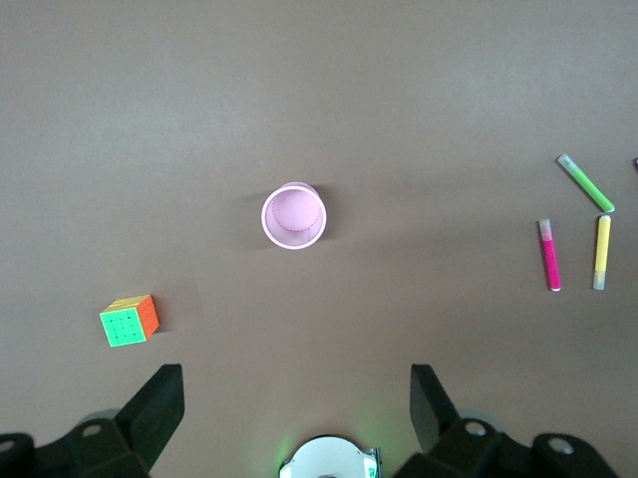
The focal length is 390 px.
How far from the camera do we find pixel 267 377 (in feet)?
2.32

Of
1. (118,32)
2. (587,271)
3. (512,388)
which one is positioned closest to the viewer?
(118,32)

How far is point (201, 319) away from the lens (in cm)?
67.6

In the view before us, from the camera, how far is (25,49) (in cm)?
56.4

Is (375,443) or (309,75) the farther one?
(375,443)

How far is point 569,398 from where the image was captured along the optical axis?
74.0cm

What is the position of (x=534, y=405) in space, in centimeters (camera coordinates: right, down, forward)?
(41.2, 31.5, 74.1)

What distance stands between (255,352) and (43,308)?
37.2cm

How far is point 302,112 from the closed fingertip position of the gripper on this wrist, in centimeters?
51.0

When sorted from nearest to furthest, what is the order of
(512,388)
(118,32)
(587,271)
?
(118,32)
(587,271)
(512,388)

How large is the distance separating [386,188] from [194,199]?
0.31m

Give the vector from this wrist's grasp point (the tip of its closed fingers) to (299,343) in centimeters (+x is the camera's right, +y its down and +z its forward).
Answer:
(-3.0, 11.7, 52.9)

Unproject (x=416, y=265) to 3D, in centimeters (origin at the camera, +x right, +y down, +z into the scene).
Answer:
(16.2, 3.8, 66.6)

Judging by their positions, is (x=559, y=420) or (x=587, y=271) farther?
(x=559, y=420)

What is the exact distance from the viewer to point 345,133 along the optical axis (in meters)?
0.61

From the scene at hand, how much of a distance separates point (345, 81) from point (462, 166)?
9.13 inches

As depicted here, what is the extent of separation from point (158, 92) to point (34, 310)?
0.43 meters

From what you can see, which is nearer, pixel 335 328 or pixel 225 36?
pixel 225 36

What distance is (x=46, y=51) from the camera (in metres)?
0.56

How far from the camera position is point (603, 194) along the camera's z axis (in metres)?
0.65

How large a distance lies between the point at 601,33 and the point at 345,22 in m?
0.39

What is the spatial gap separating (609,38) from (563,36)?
0.233ft

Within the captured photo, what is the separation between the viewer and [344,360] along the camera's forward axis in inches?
27.73

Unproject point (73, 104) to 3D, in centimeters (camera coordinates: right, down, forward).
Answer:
(-37.9, -21.3, 58.4)

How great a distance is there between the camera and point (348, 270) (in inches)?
26.12

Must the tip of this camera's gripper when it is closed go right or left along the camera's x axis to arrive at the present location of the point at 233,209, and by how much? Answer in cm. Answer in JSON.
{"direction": "left", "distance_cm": 13.4}

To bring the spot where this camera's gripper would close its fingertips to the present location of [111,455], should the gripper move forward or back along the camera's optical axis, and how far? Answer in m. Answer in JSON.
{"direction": "back", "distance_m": 0.074}
